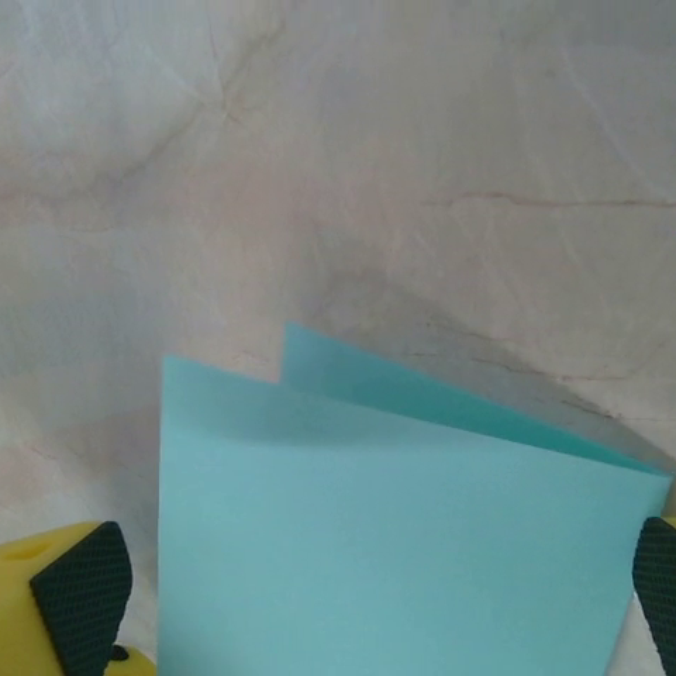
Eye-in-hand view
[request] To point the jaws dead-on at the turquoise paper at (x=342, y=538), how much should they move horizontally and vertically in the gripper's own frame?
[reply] To center the turquoise paper at (x=342, y=538) on the tool axis, the gripper moves 0.9 centimetres left and 2.9 centimetres down.
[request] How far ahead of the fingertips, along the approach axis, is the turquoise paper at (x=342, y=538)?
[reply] Along the tool axis, the turquoise paper at (x=342, y=538) sits beyond the tool tip by 3.0 centimetres.
